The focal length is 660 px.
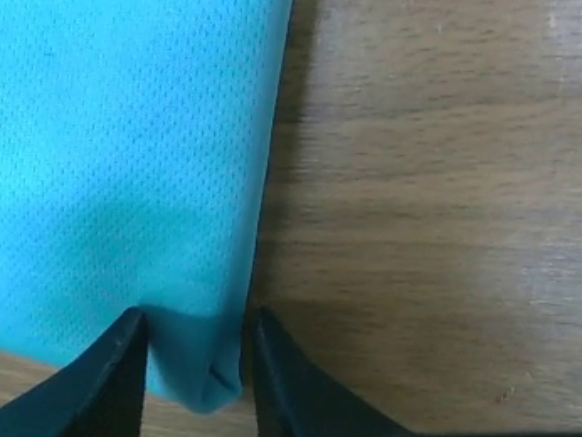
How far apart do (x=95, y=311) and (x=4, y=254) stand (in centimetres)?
2.4

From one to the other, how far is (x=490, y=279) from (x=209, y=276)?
57 mm

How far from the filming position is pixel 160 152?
0.130 metres

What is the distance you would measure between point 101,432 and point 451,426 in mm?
87

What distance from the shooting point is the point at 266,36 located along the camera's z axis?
12.6 centimetres

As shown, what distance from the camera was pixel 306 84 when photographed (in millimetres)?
138

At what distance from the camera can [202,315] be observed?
0.138 m

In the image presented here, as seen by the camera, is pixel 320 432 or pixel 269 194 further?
pixel 269 194

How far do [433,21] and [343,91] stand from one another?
0.021 m

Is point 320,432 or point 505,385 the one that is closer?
point 320,432

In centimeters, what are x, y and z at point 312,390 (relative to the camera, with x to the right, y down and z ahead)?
(0.3, 2.5, 9.6)

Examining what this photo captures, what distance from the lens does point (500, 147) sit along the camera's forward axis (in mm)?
132

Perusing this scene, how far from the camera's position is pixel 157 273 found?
0.449 feet

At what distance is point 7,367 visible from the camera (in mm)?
172

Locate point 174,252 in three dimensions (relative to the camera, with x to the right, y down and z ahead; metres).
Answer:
(-0.024, 0.007, 0.135)

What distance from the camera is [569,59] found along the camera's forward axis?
0.127m

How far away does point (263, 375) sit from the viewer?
102mm

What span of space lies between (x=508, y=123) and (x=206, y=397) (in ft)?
0.282

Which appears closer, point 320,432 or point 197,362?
point 320,432

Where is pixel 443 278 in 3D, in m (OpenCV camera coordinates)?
(0.031, 0.012, 0.140)
